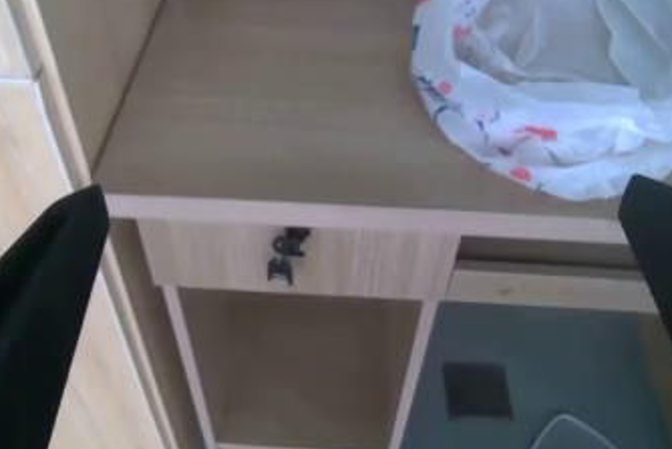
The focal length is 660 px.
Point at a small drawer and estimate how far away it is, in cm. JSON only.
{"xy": [361, 262], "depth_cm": 61.5}
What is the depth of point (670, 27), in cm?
62.2
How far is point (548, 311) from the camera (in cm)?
124.6
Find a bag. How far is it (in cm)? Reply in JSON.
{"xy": [574, 55], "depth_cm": 66.8}
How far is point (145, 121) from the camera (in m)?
0.606
